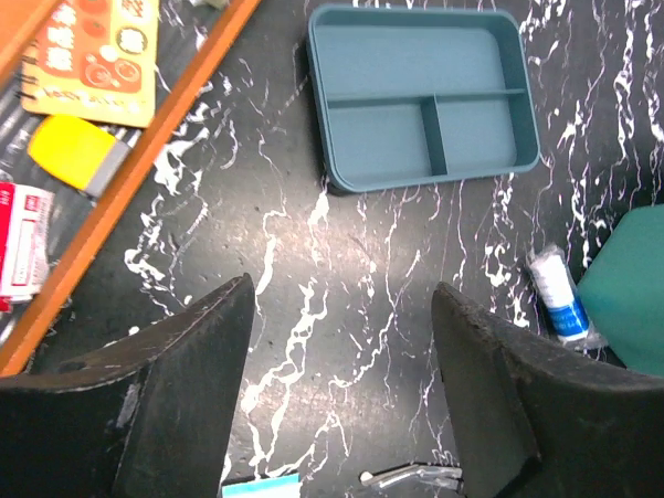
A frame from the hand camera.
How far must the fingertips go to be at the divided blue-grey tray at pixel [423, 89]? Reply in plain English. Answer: My estimate: 30.9 cm.
